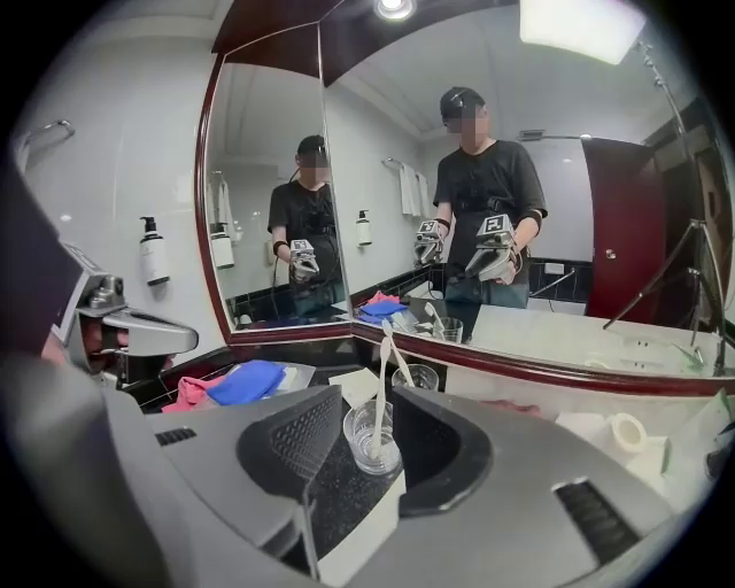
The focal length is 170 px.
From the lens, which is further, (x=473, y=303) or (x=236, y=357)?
(x=473, y=303)

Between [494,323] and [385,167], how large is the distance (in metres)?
1.07

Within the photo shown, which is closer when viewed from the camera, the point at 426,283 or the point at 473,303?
the point at 473,303

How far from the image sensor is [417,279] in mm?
1401

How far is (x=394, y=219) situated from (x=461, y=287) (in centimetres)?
59.4

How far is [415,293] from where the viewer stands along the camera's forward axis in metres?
1.31

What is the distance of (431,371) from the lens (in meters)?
0.28

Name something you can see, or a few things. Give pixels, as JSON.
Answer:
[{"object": "cup", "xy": [373, 436]}]

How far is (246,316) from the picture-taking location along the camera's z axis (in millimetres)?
1244

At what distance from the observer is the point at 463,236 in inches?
28.75

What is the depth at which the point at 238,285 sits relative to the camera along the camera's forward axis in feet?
4.30

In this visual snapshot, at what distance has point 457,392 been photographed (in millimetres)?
280

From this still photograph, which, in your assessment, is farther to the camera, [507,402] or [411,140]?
[411,140]

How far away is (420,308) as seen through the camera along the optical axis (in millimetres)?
793

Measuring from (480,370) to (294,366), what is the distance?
407mm

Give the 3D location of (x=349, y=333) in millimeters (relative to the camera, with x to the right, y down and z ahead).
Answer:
(-48, 84, 422)

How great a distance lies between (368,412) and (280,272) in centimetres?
165.5

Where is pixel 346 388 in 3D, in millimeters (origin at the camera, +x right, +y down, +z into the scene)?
(-49, 192, 348)
